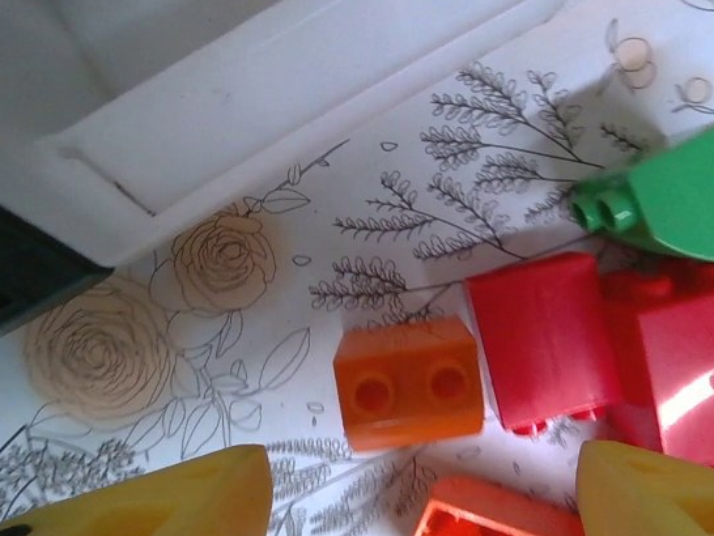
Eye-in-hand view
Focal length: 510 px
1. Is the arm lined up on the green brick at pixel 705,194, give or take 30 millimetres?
No
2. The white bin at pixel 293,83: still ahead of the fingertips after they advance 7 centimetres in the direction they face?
No
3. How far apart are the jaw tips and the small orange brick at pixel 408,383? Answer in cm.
2.0 centimetres
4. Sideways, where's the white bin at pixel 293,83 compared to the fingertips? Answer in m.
Left: 0.024 metres
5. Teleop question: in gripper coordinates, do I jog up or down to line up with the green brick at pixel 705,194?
Up
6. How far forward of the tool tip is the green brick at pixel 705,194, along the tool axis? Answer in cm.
3.5 centimetres
